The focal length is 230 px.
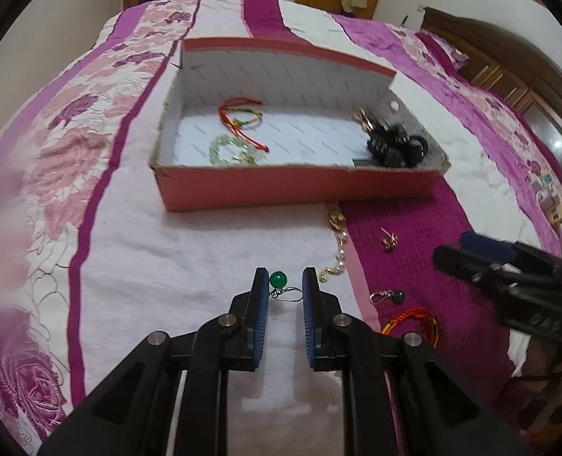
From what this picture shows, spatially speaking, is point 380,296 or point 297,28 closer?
point 380,296

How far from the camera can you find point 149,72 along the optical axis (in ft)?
0.877

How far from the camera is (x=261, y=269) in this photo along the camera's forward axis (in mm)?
116

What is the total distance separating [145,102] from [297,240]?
0.828 feet

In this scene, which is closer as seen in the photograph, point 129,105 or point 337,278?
point 337,278

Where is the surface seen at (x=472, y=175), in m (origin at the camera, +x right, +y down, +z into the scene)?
(0.300, -0.079, 0.262)

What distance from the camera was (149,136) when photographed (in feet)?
0.634

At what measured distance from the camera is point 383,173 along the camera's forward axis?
16.0 centimetres

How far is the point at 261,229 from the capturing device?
162mm

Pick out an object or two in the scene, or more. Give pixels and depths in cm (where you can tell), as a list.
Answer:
- open red box (299,188): 15.9 cm
- pearl chain (342,239)
- red cord bracelet (242,117)
- small gold earring (389,240): 17.3 cm
- pale green bead bracelet (227,151)

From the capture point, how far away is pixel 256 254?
0.499 feet

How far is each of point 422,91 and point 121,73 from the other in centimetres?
69.4

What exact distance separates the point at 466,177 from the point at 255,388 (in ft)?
1.197

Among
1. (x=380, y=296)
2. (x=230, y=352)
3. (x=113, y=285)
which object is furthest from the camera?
(x=380, y=296)

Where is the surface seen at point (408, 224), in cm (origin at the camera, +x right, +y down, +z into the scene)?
(11.8, -0.3, 19.0)

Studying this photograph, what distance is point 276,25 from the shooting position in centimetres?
65.7

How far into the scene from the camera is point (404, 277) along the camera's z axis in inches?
6.27

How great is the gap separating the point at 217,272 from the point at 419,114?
0.437 meters
